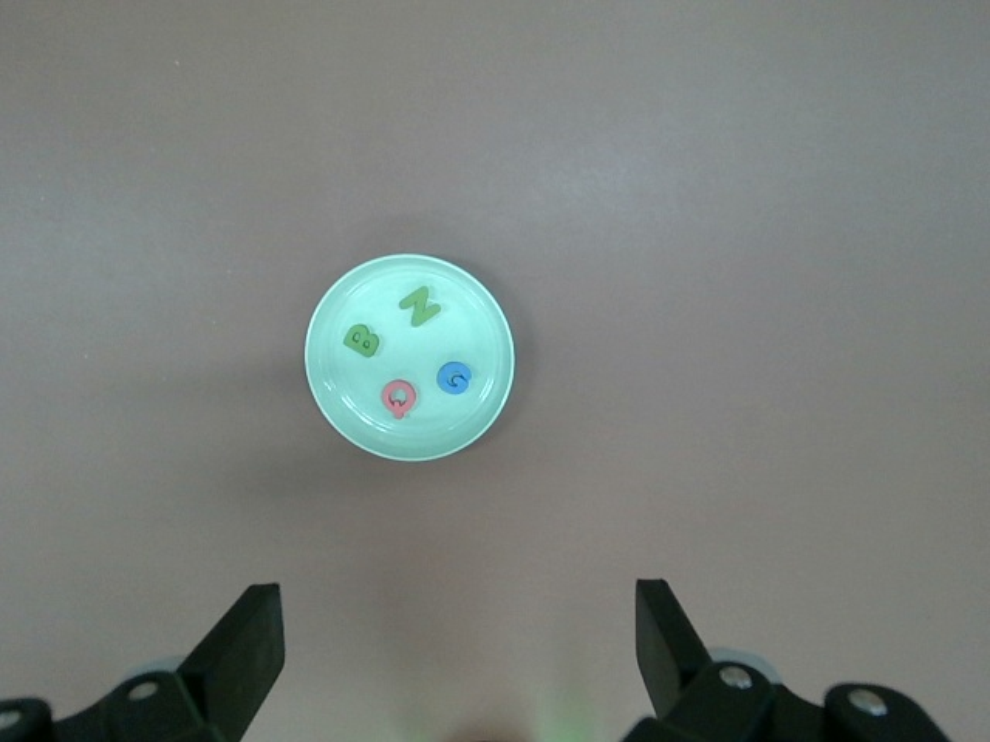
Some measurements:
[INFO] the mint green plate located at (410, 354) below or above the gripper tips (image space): above
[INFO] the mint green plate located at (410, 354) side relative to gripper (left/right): left
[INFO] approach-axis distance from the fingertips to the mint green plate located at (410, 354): 17 in
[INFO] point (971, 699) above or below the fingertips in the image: below
